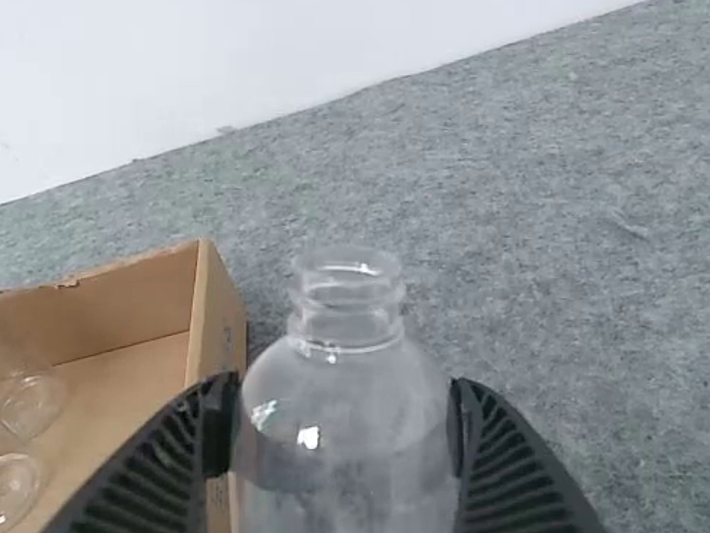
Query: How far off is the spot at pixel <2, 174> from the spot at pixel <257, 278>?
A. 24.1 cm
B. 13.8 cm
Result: A
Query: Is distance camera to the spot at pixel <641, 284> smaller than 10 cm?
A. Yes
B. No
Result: B
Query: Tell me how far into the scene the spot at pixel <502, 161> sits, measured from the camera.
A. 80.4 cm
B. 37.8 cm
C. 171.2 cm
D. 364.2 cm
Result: B
